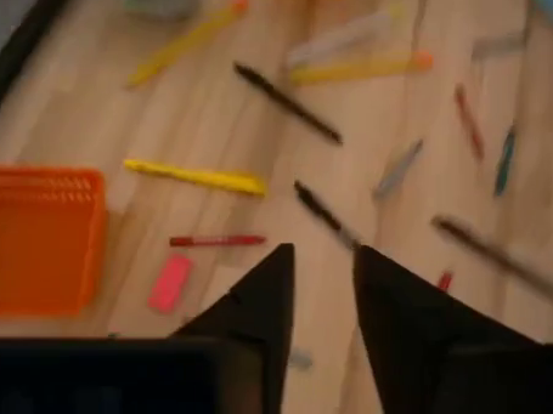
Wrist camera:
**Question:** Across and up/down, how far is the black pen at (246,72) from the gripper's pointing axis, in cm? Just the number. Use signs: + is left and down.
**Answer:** +6.5, -3.9

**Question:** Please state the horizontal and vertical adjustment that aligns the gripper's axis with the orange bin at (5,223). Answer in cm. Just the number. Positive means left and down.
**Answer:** +26.5, +8.1

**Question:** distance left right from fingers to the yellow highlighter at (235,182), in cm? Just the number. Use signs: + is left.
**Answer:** +6.8

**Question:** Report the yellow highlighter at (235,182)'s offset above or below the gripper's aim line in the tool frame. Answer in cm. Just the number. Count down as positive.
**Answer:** +5.8

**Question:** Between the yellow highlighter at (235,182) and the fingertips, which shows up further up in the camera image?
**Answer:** The yellow highlighter at (235,182)

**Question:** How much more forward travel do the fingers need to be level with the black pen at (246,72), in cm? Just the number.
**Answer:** 34.8

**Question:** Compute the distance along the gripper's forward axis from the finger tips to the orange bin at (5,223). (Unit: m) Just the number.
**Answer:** 0.216

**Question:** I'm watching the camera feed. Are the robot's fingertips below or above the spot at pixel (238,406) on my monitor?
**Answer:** Above

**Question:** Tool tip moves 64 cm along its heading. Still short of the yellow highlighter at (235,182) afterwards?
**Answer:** Nope

